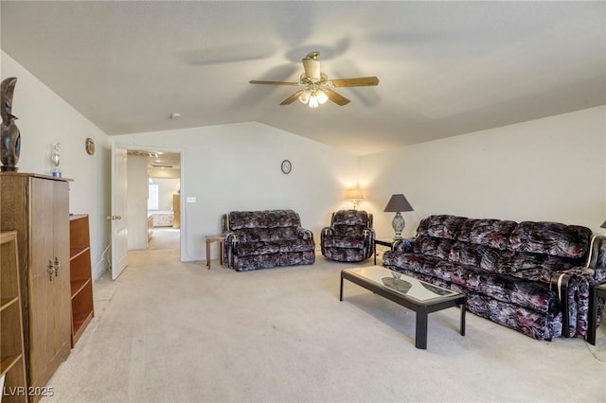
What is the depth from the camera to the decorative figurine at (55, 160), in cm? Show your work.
Edges: (55, 143), (57, 177)
Real size across the view ~ 31.6 cm
Size in pixels = sqrt((57 - 55)**2 + (177 - 143)**2) = 34 px
Focal length ~ 290 px
Distance = focal length * real size / size in pixels = 290 * 31.6 / 34 = 269.5 cm
